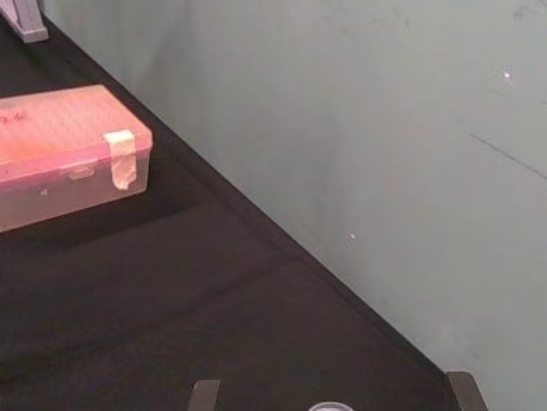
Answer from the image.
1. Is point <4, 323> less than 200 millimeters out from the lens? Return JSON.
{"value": false}
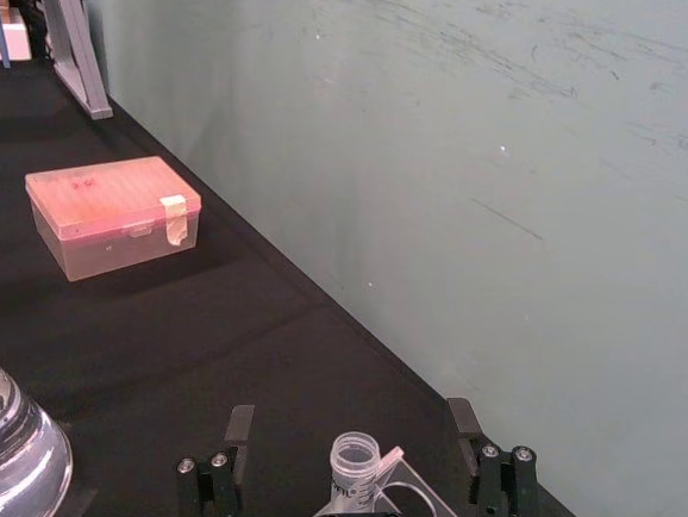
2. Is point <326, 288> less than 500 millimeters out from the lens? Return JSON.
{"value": false}
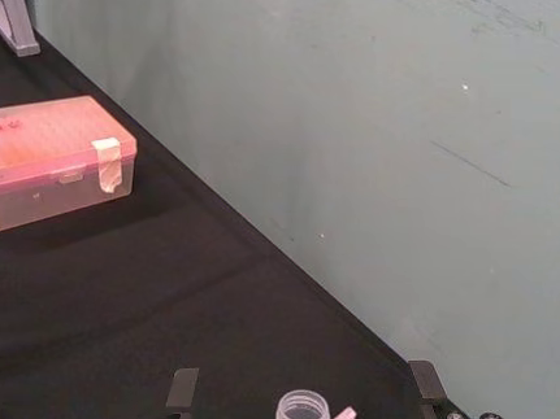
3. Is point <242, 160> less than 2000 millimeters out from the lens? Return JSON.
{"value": true}
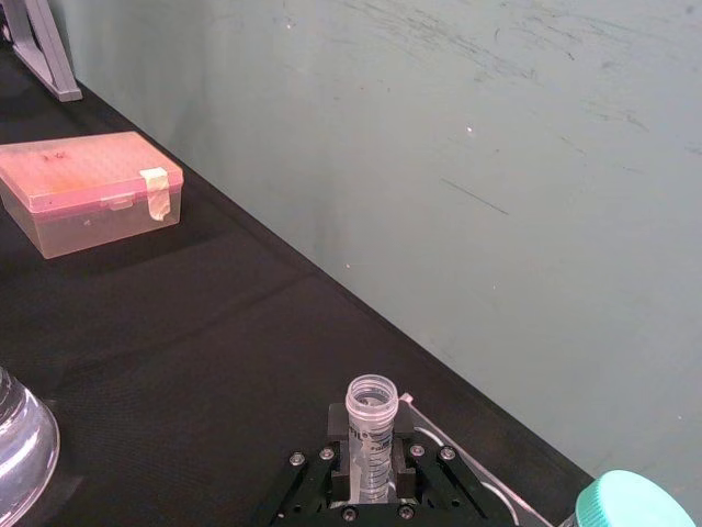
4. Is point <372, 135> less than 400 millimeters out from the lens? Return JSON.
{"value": false}
